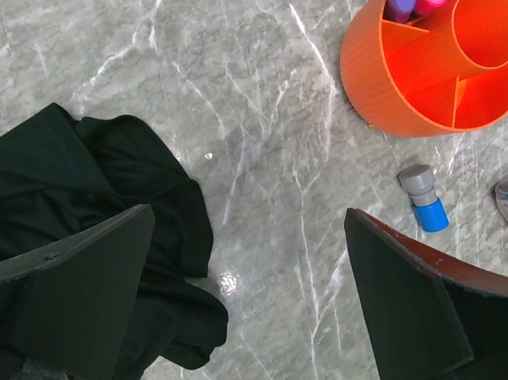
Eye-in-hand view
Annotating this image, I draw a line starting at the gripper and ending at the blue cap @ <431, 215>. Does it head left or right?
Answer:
right
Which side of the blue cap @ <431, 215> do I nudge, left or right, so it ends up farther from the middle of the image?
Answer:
left
